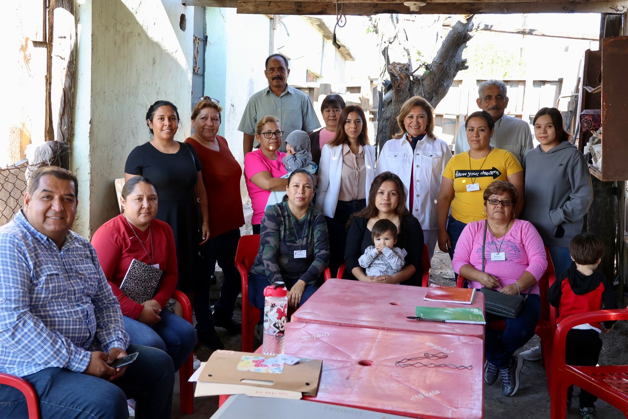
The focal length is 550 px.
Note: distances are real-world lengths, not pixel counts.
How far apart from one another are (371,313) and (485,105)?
2.78m

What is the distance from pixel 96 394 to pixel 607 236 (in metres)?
4.94

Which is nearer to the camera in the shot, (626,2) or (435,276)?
(626,2)

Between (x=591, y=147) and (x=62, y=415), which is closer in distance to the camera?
(x=62, y=415)

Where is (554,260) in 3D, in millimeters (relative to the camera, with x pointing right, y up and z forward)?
(1677, -358, 3867)

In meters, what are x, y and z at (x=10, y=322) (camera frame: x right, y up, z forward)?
(-1.13, -0.42, 2.06)

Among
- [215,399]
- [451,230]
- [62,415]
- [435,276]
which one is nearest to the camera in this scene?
[62,415]

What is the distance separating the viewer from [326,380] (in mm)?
1767

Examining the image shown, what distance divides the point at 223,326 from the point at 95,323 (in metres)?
2.07

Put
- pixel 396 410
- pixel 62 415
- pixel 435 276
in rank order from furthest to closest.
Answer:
pixel 435 276, pixel 62 415, pixel 396 410

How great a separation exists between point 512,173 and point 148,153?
2521 millimetres

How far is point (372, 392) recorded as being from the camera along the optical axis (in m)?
1.68

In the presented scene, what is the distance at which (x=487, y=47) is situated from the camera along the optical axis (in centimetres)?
1995

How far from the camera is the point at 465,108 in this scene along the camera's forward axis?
10672 mm

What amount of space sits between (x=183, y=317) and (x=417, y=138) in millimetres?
2234

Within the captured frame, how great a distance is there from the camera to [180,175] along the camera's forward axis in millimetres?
3730

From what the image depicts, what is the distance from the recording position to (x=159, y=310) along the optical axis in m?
3.04

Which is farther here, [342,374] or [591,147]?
[591,147]

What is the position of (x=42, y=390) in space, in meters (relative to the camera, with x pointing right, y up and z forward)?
(-1.01, -0.67, 2.07)

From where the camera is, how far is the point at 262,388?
1.66 metres

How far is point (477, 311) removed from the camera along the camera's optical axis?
248cm

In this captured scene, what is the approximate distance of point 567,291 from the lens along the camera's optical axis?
3311mm

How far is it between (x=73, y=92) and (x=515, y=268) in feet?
10.8
